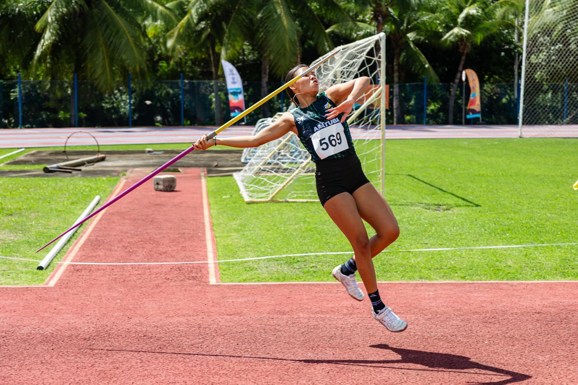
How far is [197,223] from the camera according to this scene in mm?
10078

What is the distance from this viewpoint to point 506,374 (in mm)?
4473

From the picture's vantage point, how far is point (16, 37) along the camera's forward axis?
32.4 m

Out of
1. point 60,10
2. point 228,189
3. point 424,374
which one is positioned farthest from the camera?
point 60,10

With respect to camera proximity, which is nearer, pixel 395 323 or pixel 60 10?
pixel 395 323

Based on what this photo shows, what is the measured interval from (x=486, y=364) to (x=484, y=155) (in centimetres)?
1615

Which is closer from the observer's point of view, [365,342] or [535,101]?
[365,342]

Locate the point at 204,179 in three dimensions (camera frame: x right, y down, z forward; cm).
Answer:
(-196, -31, 1526)

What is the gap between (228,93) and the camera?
3272 cm

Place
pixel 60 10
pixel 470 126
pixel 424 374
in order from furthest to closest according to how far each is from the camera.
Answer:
1. pixel 470 126
2. pixel 60 10
3. pixel 424 374

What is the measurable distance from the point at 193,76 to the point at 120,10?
22.8 ft

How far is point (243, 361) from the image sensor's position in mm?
4711

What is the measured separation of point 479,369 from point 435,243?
4.20 metres

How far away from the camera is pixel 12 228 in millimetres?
9391

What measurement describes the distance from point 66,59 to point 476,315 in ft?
103

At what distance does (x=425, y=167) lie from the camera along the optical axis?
17062 mm

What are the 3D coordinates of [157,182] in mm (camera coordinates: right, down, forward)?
(-2608, -206, 13016)

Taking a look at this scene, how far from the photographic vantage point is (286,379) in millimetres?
4426

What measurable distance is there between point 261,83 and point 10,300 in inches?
1219

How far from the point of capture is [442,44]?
36.8 metres

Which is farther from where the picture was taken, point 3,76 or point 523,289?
point 3,76

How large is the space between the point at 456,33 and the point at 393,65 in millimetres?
4596

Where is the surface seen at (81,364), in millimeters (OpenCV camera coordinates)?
(-1479, 1220, 4656)
